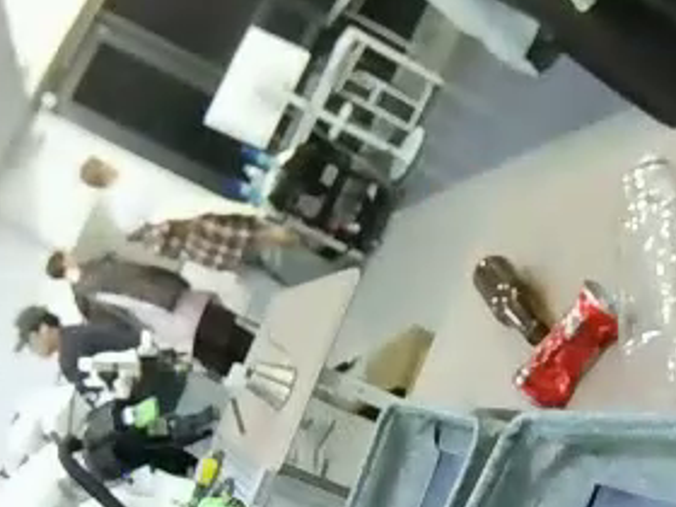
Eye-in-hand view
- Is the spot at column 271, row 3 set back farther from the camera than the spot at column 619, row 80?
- yes
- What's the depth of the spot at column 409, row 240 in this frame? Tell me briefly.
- It's roughly 4.60 metres from the lens.
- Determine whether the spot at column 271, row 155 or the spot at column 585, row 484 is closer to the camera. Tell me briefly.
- Should be the spot at column 585, row 484.
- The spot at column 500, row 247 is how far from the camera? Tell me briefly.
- I'd say 1.12 metres.
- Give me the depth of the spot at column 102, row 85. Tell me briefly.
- About 5.85 metres from the camera.
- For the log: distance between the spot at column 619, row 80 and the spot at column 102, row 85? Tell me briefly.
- Estimated: 5.14 metres.
